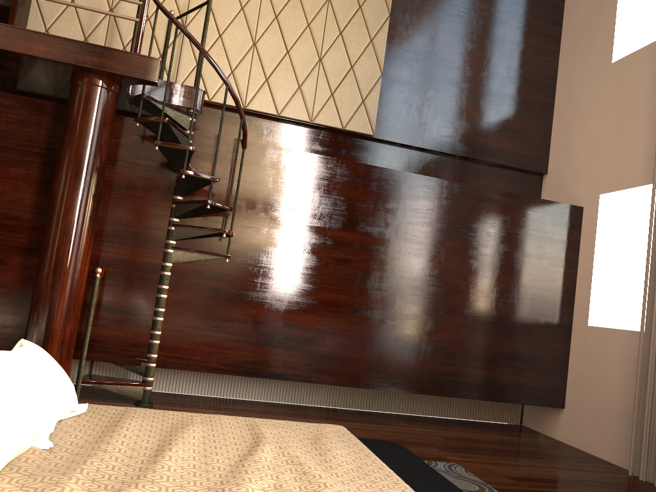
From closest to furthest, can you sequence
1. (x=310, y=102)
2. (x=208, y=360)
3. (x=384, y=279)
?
(x=208, y=360), (x=384, y=279), (x=310, y=102)

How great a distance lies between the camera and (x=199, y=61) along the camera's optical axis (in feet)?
14.2

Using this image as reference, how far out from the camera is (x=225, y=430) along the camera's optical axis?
7.13 ft

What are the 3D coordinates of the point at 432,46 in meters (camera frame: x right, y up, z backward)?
(1.00, 1.92, -5.47)

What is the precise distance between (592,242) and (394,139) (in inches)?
77.5

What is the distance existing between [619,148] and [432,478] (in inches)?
148

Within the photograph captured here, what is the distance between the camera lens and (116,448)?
174 centimetres

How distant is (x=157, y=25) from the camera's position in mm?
4826

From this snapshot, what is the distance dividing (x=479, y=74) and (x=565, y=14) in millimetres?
1198

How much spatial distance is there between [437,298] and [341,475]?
9.91 feet

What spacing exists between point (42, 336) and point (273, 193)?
6.18 feet

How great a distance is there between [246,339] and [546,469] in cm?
229

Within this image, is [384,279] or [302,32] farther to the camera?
[302,32]

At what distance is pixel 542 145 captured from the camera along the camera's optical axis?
5707mm

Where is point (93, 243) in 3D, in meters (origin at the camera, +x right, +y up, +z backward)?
(-1.68, 0.02, -4.07)

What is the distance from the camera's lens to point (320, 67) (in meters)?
5.16

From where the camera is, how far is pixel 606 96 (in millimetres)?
5016

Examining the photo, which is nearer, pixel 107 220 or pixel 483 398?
pixel 107 220

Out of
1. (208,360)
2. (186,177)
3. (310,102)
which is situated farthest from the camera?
(310,102)

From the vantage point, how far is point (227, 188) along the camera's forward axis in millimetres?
4329

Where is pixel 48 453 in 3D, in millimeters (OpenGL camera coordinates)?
(-802, -594, -1629)

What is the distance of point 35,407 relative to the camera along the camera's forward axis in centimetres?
173
